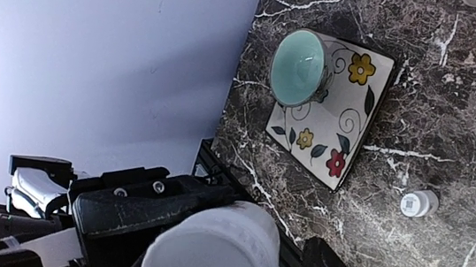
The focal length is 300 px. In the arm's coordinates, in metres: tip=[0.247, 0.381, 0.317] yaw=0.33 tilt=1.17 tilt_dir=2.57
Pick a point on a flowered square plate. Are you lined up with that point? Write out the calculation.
Flowered square plate: pixel (322, 133)
Spot straight below the gripper: (470, 201)
Offset right in the image ~ -0.210 m
Offset up in the image ~ 0.129 m
Image right, in the arm's axes = (cos(yaw), sin(yaw)) = (cos(0.33), sin(0.33)) = (0.946, 0.324)
Image up, in the arm's axes = (-sin(yaw), cos(yaw)) = (-0.324, 0.946)
Move = offset right * image right + offset up * image up = -0.210 * (0.946, 0.324) + 0.129 * (-0.324, 0.946) = (-0.240, 0.054) m
Goal = tip + move = (0.247, 0.381) + (-0.240, 0.054) = (0.007, 0.435) m
Distance to move = sqrt((-0.240)**2 + 0.054**2) = 0.246 m
Lined up (within 0.02 m)? 0.246 >= 0.02, so no
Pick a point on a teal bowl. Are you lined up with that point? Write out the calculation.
Teal bowl: pixel (299, 59)
Spot straight below the gripper: (470, 201)
Offset right in the image ~ -0.205 m
Offset up in the image ~ 0.244 m
Image right, in the arm's axes = (cos(yaw), sin(yaw)) = (cos(0.33), sin(0.33)) = (0.946, 0.324)
Image up, in the arm's axes = (-sin(yaw), cos(yaw)) = (-0.324, 0.946)
Move = offset right * image right + offset up * image up = -0.205 * (0.946, 0.324) + 0.244 * (-0.324, 0.946) = (-0.273, 0.164) m
Goal = tip + move = (0.247, 0.381) + (-0.273, 0.164) = (-0.026, 0.545) m
Distance to move = sqrt((-0.273)**2 + 0.164**2) = 0.318 m
Lined up (within 0.02 m)? 0.318 >= 0.02, so no
